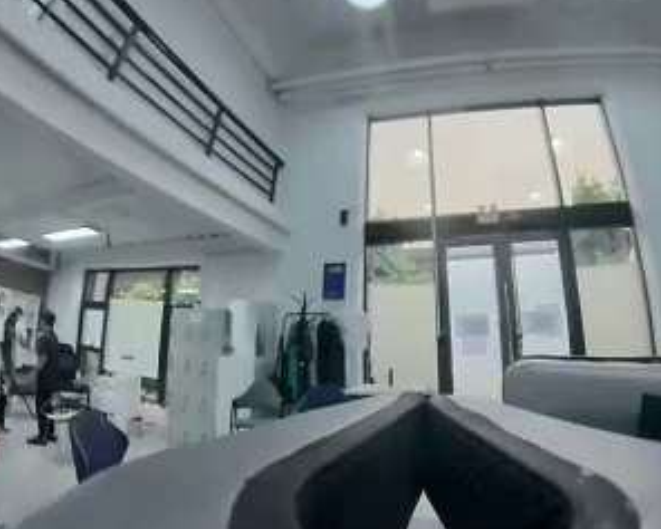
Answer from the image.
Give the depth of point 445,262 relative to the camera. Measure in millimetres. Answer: 3945mm
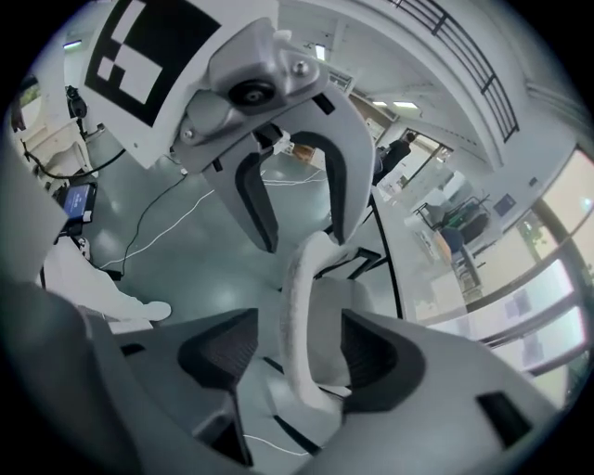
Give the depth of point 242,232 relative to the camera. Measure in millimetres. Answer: 1071mm
